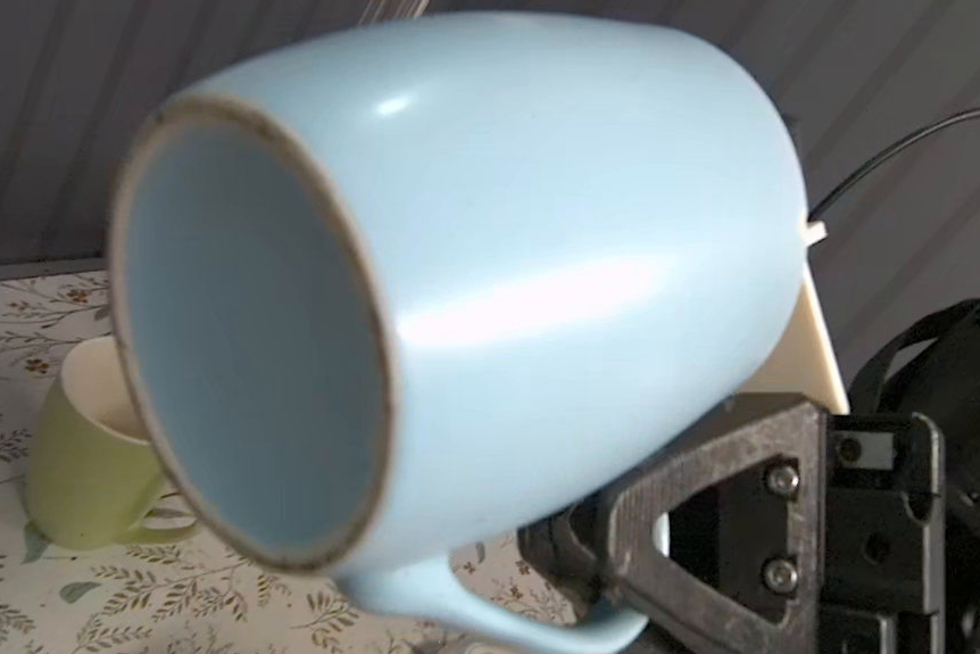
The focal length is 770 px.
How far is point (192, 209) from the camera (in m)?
0.090
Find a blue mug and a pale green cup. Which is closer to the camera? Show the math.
Blue mug: at (459, 236), depth ≈ 8.4 cm
Pale green cup: at (96, 482), depth ≈ 42.7 cm
Comparison: 8.4 < 42.7
Closer to the camera: blue mug
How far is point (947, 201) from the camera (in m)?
0.594
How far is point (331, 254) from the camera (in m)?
0.079
